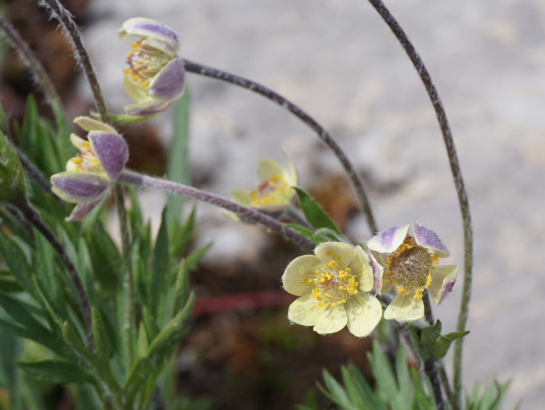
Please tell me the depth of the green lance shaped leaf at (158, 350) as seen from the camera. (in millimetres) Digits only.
185
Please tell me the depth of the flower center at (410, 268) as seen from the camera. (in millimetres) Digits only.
157
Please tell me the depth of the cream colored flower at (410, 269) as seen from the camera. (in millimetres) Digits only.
157
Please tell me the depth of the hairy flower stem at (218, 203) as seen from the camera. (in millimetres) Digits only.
165
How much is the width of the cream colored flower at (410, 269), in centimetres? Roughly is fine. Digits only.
2
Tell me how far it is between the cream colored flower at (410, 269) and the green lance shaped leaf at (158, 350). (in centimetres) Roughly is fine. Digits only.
7
